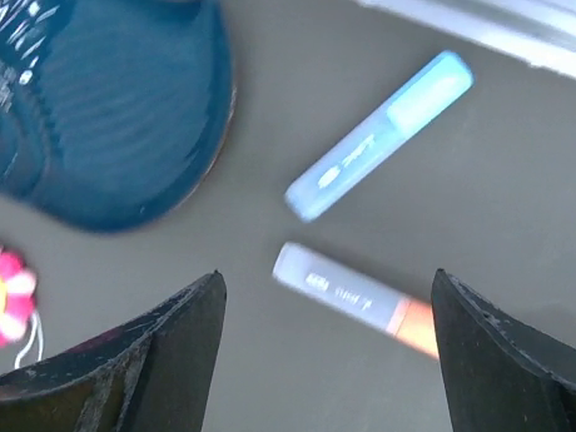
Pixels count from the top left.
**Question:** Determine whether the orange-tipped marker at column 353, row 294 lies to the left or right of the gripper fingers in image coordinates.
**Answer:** right

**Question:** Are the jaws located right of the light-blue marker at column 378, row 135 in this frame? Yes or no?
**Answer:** no

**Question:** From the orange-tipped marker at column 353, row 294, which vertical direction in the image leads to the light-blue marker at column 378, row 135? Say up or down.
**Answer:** up

